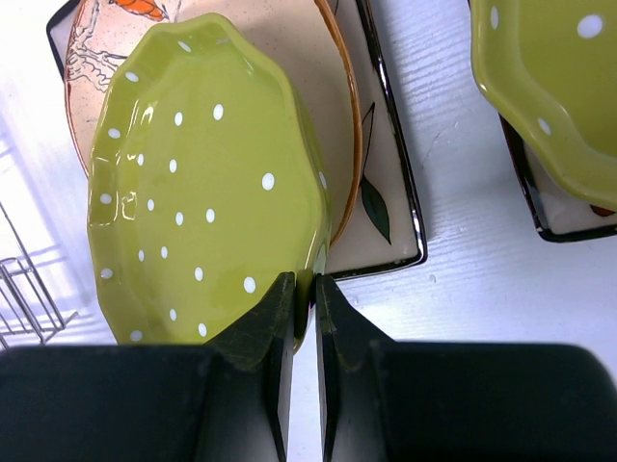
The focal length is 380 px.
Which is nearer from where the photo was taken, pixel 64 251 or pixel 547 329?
pixel 547 329

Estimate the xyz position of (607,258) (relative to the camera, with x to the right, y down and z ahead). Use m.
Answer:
(0.150, 0.014, 0.186)

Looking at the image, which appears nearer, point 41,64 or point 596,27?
point 596,27

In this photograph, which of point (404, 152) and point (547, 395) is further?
point (404, 152)

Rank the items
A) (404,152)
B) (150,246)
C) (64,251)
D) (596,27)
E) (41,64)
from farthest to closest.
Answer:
(64,251) > (41,64) > (150,246) > (404,152) > (596,27)

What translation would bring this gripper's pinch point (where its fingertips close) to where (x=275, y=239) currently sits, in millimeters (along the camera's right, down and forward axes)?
(-13, -17, 18)

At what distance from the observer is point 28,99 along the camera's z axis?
30.8cm

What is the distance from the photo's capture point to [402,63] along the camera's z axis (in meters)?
0.193

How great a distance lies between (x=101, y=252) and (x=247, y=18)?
16.7cm

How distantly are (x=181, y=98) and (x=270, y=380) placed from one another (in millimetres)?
179

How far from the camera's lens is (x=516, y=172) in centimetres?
18.1

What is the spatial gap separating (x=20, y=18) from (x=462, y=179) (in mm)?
335

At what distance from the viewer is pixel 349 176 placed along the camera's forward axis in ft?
0.634

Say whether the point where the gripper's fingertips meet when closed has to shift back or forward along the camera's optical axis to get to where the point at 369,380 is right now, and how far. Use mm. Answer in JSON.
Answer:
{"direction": "back", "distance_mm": 107}

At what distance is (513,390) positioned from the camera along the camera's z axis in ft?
0.101

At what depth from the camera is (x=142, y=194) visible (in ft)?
0.789

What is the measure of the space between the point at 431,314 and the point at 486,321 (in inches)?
1.22

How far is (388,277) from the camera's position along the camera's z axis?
0.776 feet

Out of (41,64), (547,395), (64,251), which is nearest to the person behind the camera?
(547,395)

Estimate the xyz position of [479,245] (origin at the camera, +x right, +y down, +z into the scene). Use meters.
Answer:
(0.096, 0.009, 0.209)

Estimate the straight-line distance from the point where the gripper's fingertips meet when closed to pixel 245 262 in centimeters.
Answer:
4.3

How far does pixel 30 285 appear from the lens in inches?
15.71

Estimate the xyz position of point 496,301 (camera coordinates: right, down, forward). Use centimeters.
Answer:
(10.9, 4.1, 21.5)

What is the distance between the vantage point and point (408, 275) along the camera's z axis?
23.1 centimetres

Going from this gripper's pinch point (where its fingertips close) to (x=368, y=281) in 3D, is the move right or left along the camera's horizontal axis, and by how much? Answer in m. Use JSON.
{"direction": "right", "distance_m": 0.041}

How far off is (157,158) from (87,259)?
17.9 cm

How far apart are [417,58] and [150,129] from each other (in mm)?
159
